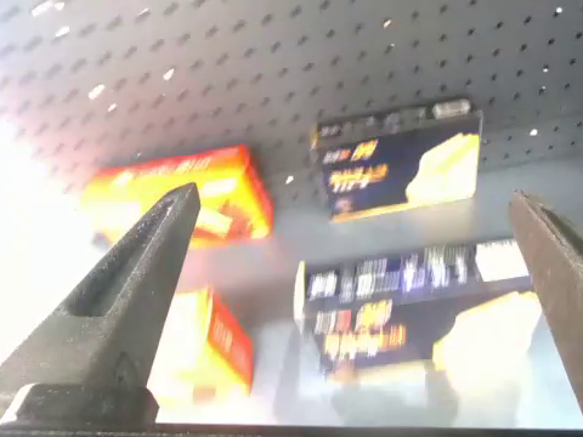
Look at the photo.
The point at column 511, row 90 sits 394 mm from the camera.
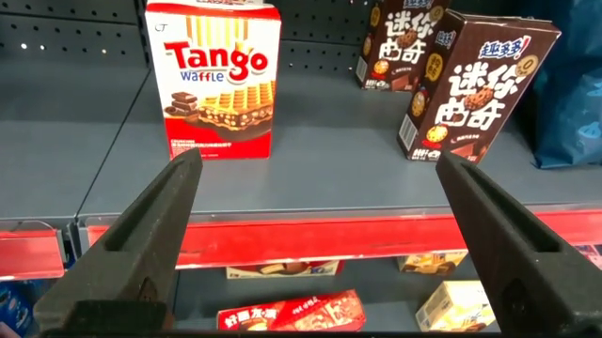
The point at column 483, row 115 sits 315 mm from the camera.
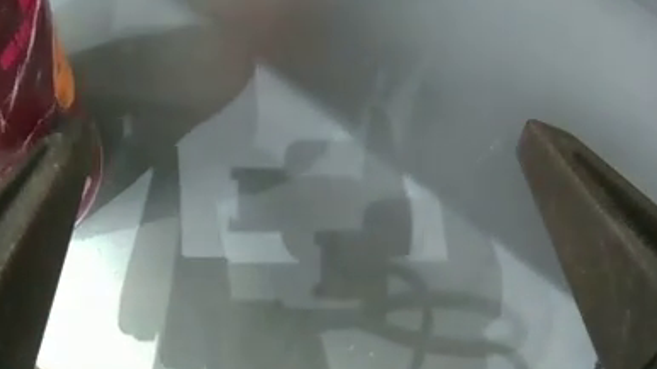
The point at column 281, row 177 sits 227 mm from the camera.
